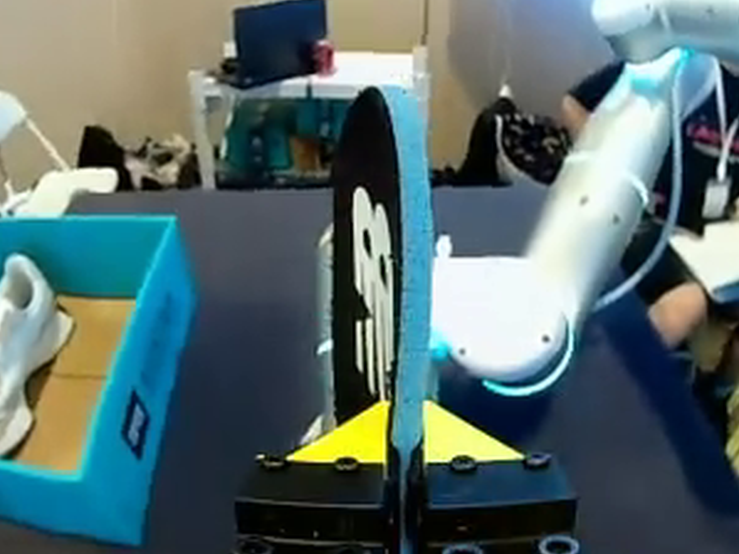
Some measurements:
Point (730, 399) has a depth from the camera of 132 cm.
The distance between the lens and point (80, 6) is 189 cm.
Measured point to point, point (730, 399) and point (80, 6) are 299 cm apart.
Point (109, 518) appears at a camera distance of 38 cm.
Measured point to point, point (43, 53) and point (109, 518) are 227 cm apart.
